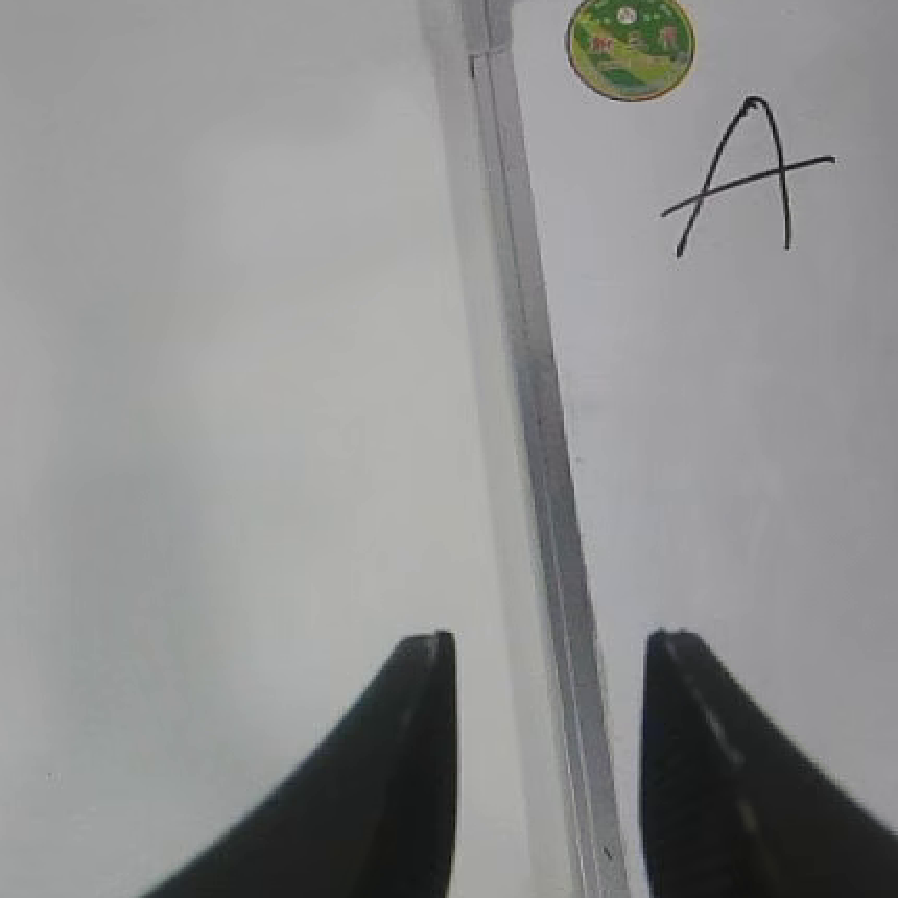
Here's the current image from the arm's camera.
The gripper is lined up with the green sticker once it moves 3.6 centimeters to the right and 8.2 centimeters up.
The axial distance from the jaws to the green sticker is 38.5 centimeters.
